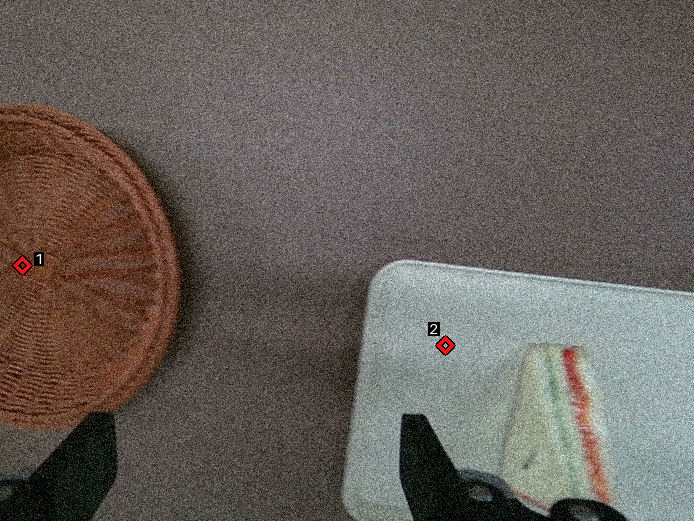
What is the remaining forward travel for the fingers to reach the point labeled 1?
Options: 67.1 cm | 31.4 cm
31.4 cm
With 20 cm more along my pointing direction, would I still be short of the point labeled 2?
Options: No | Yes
Yes
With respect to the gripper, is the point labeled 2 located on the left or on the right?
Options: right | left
right
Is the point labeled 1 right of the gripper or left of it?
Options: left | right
left
